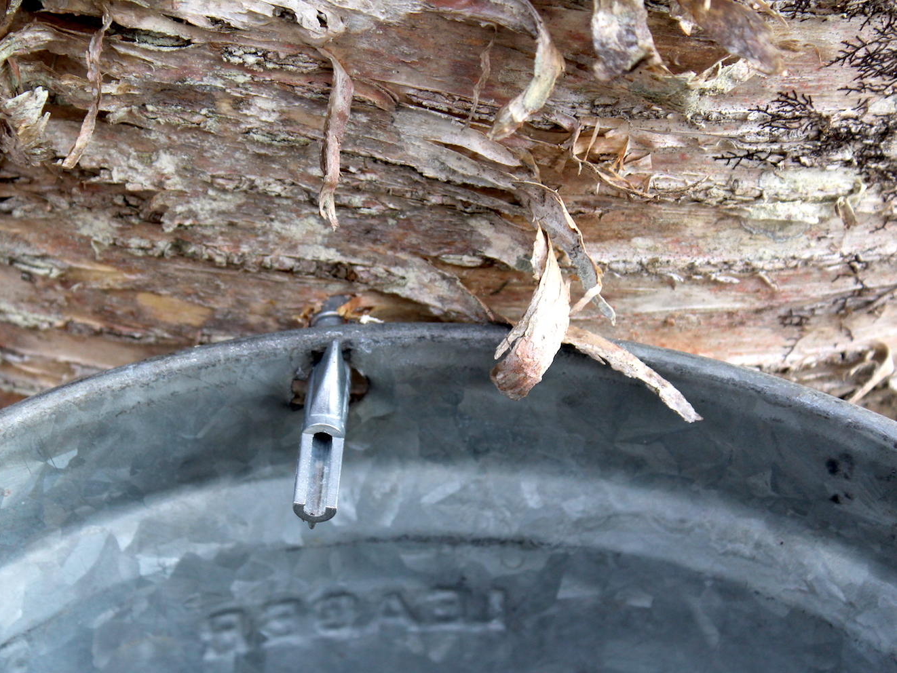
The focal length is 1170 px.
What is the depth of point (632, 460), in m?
0.391
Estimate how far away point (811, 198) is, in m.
0.399
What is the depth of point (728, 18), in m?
0.331
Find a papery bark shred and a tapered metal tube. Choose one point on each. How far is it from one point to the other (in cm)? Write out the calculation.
Papery bark shred: at (334, 136), depth ≈ 37.1 cm
Tapered metal tube: at (322, 438), depth ≈ 36.5 cm
Gap across the image ≈ 9.5 cm
Depth gap = 37.1 − 36.5 = 0.6 cm
Distance = √(gap across the image² + depth gap²) = √(9.5² + 0.6²) = 9.5 cm
